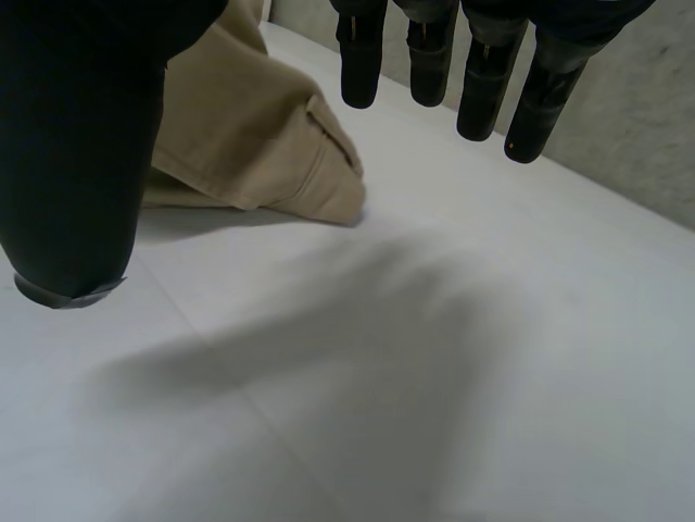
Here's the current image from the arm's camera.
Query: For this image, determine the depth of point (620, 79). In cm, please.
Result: 49
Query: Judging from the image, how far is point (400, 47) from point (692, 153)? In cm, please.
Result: 43
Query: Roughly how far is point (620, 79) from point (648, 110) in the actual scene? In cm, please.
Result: 5
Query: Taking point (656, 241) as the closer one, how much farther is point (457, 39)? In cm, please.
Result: 22
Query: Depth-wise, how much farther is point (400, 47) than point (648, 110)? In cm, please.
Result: 20
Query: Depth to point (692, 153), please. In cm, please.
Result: 46
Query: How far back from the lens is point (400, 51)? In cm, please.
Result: 68
